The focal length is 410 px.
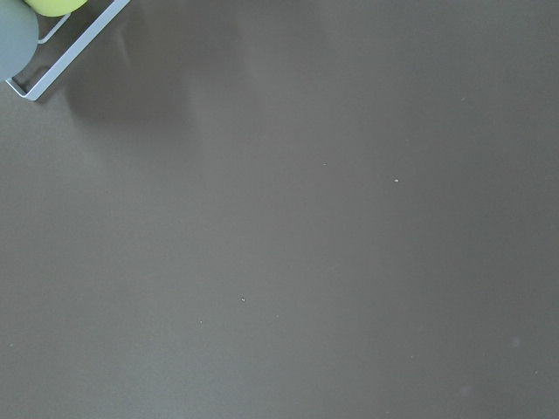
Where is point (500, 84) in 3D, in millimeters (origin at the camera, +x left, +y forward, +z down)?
(-201, 370, -117)

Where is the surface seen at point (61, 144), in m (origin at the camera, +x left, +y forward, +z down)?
(0.211, 0.392, -0.065)

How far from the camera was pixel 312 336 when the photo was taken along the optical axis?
38.4 cm

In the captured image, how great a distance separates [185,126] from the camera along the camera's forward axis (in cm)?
38.5

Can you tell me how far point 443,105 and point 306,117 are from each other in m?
0.126

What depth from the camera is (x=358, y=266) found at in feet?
1.248

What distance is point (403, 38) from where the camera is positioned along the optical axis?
37.4 centimetres

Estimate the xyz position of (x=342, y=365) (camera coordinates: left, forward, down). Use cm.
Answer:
(-5.9, 38.3, 14.5)

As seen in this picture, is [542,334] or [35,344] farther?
[35,344]

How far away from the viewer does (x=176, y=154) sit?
15.21 inches

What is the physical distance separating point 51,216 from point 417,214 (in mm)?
349

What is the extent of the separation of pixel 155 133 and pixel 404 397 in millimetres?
344

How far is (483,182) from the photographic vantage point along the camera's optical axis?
373 mm

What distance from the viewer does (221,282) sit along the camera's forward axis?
387mm

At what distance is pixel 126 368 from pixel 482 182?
38.0 cm

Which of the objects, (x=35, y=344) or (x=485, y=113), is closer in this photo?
(x=485, y=113)

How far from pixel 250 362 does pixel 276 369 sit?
0.085ft

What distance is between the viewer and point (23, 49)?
0.996 ft

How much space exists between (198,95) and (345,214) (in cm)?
17.8

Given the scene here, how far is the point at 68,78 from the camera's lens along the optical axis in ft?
1.280
